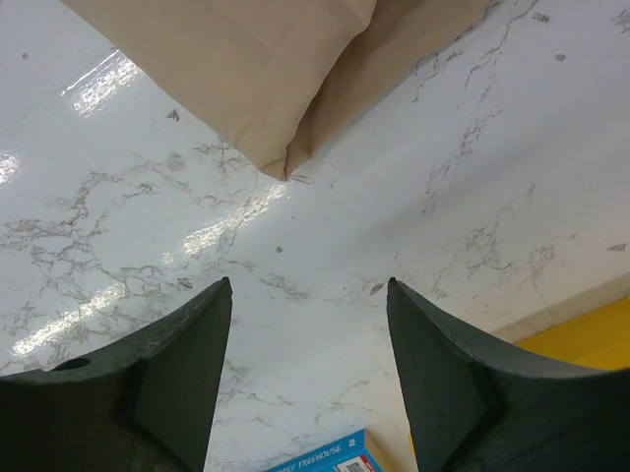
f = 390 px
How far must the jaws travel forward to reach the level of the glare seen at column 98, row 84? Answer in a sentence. Depth-wise, along the approach, the glare seen at column 98, row 84 lies in front of the fingers by 0.165 m.
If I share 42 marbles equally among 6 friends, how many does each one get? Each friend gets 7 marbles.
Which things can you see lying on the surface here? Brown cloth, a yellow object, a blue-edged box-like item
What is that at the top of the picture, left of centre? It looks like a piece of tan or brown fabric with a fold in it.
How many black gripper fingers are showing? Two
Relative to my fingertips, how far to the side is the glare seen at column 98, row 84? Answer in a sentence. With respect to the gripper tips, the lateral displacement of the glare seen at column 98, row 84 is 0.141 m to the left.
